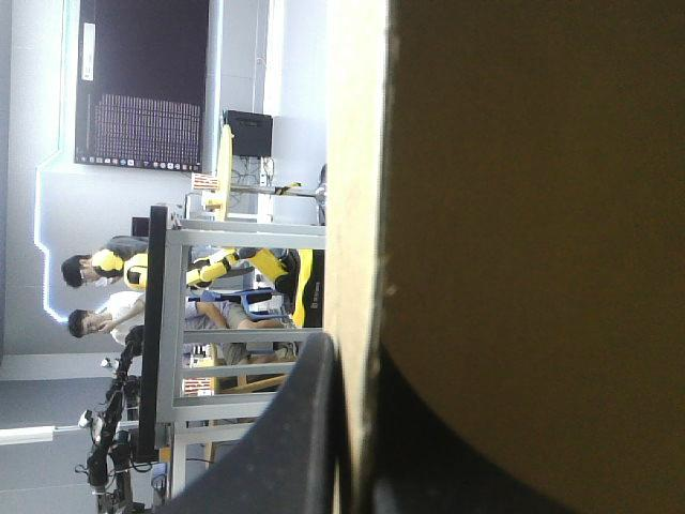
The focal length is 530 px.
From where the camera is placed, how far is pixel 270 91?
575.2 cm

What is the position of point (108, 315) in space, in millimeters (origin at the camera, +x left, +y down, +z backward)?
(1628, 602, -3773)

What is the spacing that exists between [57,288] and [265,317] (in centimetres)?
319.8

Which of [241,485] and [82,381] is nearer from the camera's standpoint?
[241,485]

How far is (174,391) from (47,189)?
459.0 cm

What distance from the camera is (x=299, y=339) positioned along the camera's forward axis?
9.497 feet

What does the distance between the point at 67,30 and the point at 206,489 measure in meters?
6.16

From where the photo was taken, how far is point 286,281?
3.55 metres

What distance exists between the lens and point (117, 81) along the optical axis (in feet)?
17.83

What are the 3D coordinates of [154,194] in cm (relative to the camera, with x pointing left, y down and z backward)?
(197.9, -38.8, -571.1)

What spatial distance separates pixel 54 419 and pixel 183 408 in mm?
4090

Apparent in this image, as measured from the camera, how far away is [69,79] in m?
5.33

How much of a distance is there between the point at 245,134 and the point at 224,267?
2.70 metres

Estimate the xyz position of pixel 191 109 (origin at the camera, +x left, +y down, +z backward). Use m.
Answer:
(1.569, -1.282, -5.643)

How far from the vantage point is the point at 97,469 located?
1830 mm

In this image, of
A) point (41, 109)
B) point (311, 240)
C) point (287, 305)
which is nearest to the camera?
point (311, 240)

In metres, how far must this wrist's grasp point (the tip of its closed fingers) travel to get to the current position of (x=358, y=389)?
0.03

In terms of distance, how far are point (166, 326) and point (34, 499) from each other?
306.9cm

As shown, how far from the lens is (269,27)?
5.70 metres

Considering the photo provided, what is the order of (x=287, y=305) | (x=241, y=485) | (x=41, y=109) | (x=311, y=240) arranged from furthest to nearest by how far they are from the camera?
(x=41, y=109)
(x=287, y=305)
(x=311, y=240)
(x=241, y=485)

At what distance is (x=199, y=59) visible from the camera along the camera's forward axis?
5.58 metres

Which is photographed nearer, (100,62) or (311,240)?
(311,240)

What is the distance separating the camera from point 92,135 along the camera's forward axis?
547.2 cm

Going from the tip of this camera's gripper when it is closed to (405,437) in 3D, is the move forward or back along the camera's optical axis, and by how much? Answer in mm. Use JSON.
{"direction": "back", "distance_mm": 45}

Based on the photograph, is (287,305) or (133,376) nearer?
(133,376)

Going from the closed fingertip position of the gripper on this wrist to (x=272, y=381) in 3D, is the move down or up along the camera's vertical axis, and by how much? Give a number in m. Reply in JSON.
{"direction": "down", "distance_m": 0.829}

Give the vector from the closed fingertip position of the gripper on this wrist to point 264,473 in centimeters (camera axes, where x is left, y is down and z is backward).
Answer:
(1.1, -0.1, 5.3)
